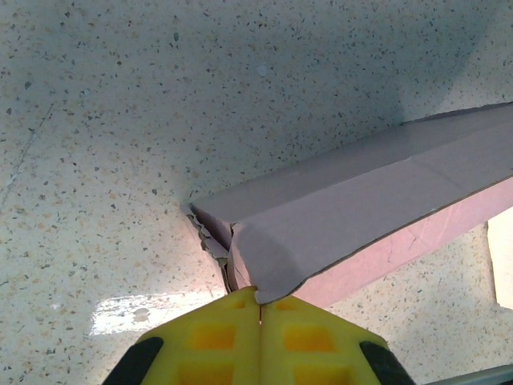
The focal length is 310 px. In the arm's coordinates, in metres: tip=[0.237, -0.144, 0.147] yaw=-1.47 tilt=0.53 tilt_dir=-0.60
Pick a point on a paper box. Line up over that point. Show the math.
Paper box: pixel (314, 228)
Going straight down, the gripper lands at: (193, 227)
Offset right in the picture ≈ 0.015 m
Offset up in the picture ≈ 0.024 m
Picture right, in the arm's axes = (cos(yaw), sin(yaw)) = (cos(-1.47), sin(-1.47)) = (0.101, -0.995)
Picture up, in the arm's axes = (-sin(yaw), cos(yaw)) = (0.995, 0.101)
Move = offset right × picture right + offset up × picture up = 0.015 × (0.101, -0.995) + 0.024 × (0.995, 0.101) = (0.025, -0.013) m
Goal = tip + move = (0.237, -0.144) + (0.025, -0.013) = (0.262, -0.157) m
Distance to move = √(0.025² + (-0.013)²) = 0.028 m
Lined up before moving (within 0.02 m)? 0.028 ≥ 0.02, so no
